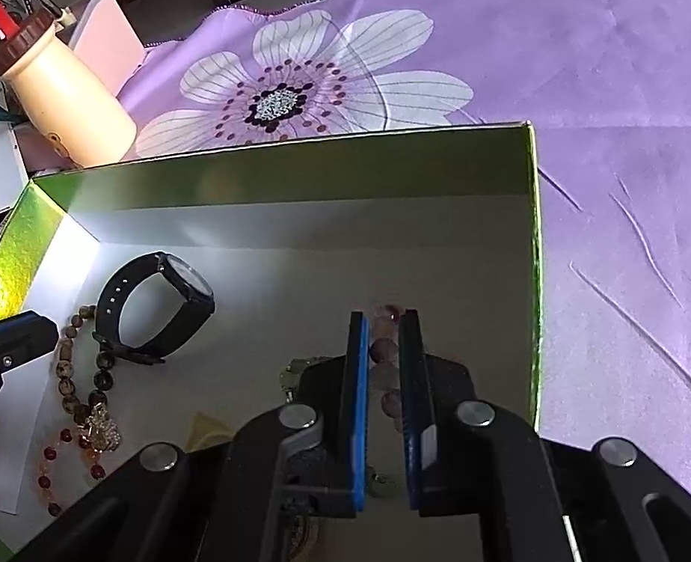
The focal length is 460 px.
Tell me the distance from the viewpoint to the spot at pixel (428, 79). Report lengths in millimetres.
About 261mm.

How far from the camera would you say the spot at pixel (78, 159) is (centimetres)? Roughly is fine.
About 32cm.

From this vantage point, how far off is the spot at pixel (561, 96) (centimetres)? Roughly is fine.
About 22cm.

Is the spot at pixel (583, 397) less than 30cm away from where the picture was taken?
Yes.

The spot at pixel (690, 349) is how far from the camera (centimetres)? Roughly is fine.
About 14cm.

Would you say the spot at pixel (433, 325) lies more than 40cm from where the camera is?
No.

